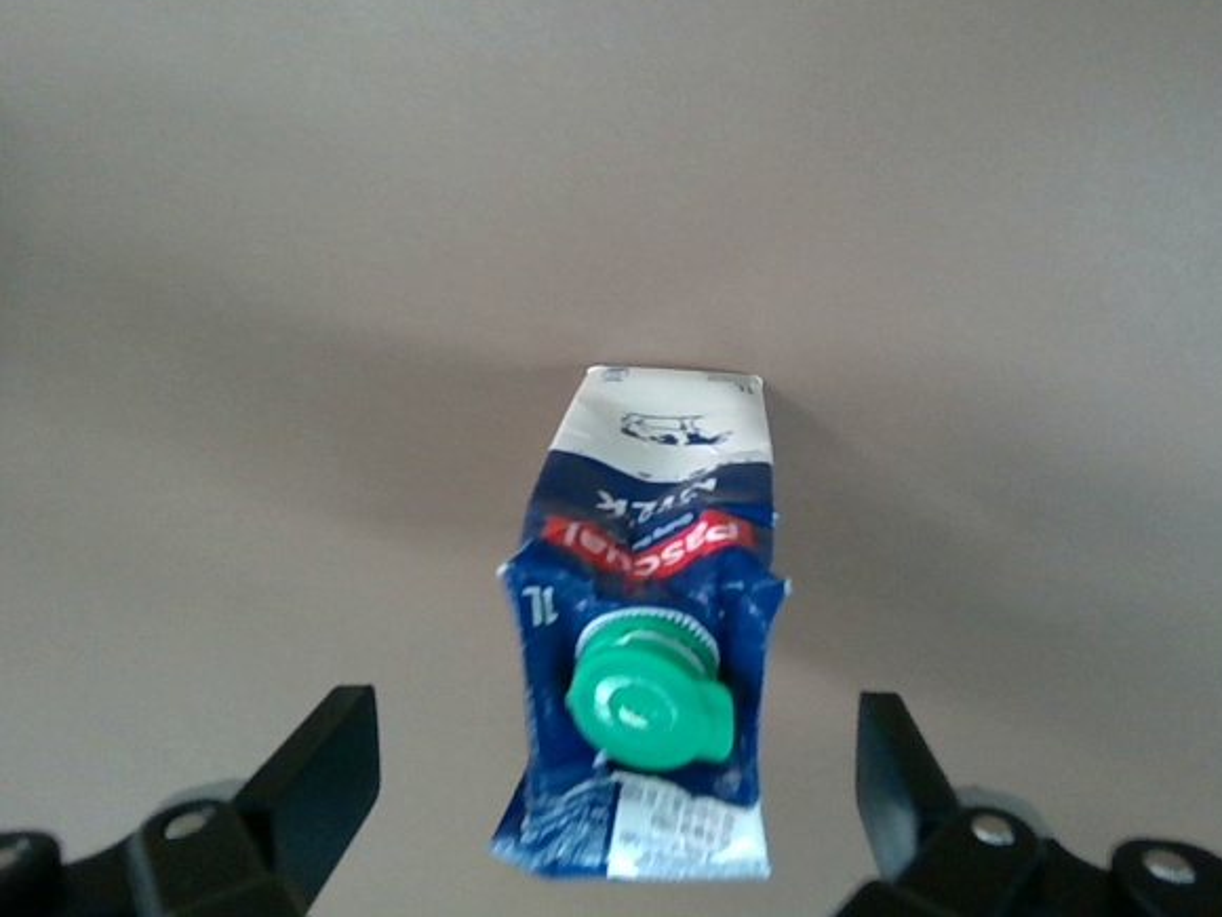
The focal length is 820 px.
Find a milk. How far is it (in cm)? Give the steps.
Position in the image: (656, 601)
Endpoints: (517, 619), (772, 627)
Apparent span = √((772 − 517)² + (627 − 619)²) = 255 px
True span ≈ 5.4 cm
Distance = focal length × true span / apparent span = 820 × 5.4 / 255 = 17.4 cm
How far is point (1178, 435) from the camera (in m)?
0.343
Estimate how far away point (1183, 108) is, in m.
0.308
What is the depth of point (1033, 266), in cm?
32.7
